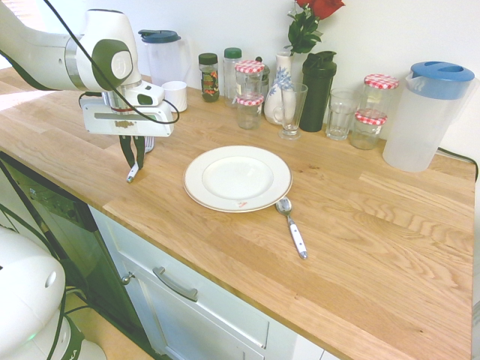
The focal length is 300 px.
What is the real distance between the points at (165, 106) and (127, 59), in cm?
13.5
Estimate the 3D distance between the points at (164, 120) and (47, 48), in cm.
23.9
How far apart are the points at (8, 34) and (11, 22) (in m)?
0.019
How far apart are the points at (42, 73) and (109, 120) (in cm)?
17.5
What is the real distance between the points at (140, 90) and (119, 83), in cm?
8.8
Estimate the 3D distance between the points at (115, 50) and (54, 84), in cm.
12.5
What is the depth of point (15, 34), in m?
0.452
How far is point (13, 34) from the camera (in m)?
0.448
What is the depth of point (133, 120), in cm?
66.1
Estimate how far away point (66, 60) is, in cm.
48.4
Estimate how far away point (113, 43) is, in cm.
50.9
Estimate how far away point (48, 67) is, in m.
0.493
